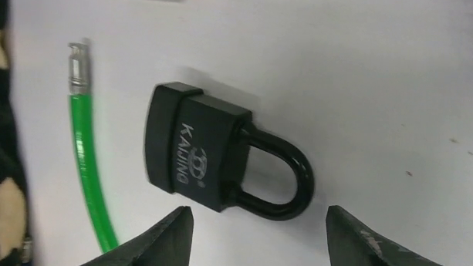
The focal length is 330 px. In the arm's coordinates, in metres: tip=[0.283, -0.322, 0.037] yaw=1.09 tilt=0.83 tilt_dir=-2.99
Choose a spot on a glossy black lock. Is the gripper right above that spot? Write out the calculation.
Glossy black lock: at (203, 133)
Going straight down, the gripper lands at: (273, 205)
Error right in the image ≈ -0.028 m
Error up in the image ≈ 0.034 m
Image right, in the arm's axes = (cos(yaw), sin(yaw)) = (cos(1.09), sin(1.09)) = (0.462, 0.887)
Image up, in the arm's axes = (-sin(yaw), cos(yaw)) = (-0.887, 0.462)
Move = error right · image right + error up · image up = -0.028 · (0.462, 0.887) + 0.034 · (-0.887, 0.462) = (-0.043, -0.009) m
New position = tip + move = (0.283, -0.322) + (-0.043, -0.009) = (0.240, -0.331) m
Distance to move = √((-0.043)² + (-0.009)²) = 0.044 m
Lined up (within 0.02 m)? 0.044 ≥ 0.02, so no
